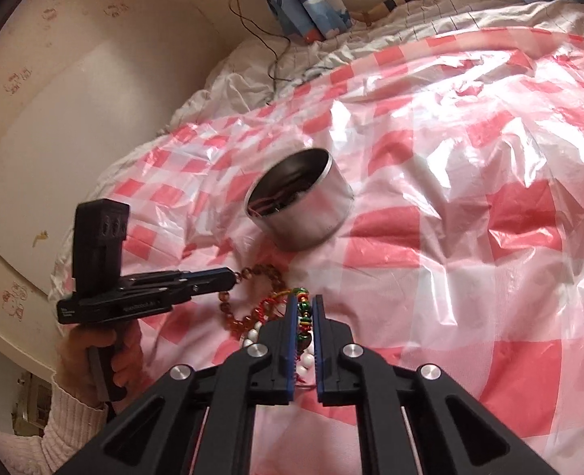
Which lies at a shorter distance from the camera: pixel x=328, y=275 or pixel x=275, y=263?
Pixel x=328, y=275.

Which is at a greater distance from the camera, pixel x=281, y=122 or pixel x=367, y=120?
Pixel x=281, y=122.

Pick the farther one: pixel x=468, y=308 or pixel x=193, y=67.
Pixel x=193, y=67.

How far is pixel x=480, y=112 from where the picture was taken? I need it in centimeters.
18.5cm.

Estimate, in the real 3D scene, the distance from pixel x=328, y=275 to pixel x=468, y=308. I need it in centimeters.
10.8cm.

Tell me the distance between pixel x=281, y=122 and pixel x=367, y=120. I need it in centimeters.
20.3cm.

